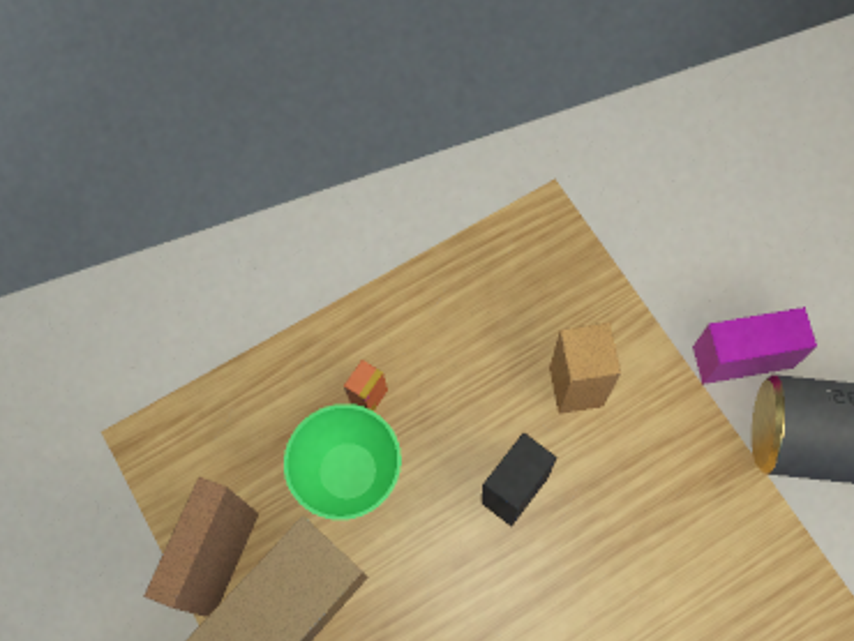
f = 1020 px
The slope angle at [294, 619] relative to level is 0 degrees.
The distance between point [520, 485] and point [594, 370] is 9.5 cm.
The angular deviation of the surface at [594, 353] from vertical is 90 degrees.
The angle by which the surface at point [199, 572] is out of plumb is 1 degree.
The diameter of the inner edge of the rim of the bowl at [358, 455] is 7.9 cm.
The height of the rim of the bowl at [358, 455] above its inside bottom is 3.7 cm.
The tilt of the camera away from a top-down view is 19 degrees.
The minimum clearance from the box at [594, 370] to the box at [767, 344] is 8.1 cm.
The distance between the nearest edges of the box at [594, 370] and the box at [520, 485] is 4.6 cm.
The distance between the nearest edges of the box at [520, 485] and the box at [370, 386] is 10.9 cm.
